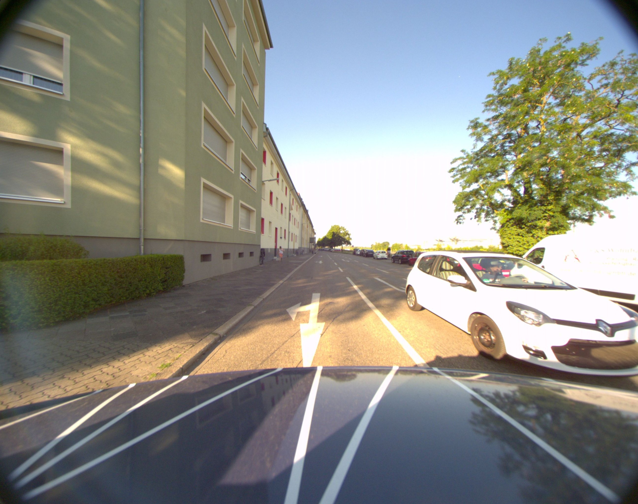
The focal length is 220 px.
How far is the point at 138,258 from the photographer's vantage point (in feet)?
22.4

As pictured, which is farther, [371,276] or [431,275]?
[371,276]

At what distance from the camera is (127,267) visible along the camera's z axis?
536cm

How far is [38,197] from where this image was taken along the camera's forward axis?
5.99m

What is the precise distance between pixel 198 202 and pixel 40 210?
150 inches

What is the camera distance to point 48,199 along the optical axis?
20.0 feet

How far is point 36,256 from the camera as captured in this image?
4.48 meters

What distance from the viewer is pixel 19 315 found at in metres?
3.41

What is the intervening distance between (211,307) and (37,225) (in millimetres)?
4914

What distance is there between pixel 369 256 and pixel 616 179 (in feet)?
105

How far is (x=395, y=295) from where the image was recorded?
787 cm

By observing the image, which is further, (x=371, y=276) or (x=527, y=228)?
(x=527, y=228)

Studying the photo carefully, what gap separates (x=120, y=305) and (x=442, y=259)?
7.31 m

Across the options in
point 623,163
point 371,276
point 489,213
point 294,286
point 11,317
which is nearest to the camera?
point 11,317

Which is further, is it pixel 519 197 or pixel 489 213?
pixel 489 213

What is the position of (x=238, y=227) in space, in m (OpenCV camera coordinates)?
(-4.60, -1.52, 12.64)

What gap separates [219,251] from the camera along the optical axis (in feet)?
34.2

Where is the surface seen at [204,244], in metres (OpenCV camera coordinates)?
(-4.71, -0.38, 9.09)

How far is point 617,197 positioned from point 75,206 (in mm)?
26736

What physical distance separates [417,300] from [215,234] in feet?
28.4

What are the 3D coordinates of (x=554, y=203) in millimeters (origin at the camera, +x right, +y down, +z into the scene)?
(15845, -3422, 15146)

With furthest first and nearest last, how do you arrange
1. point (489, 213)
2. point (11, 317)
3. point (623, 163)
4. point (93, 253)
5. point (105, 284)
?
point (489, 213) > point (623, 163) > point (93, 253) > point (105, 284) > point (11, 317)

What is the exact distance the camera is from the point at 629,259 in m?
6.25
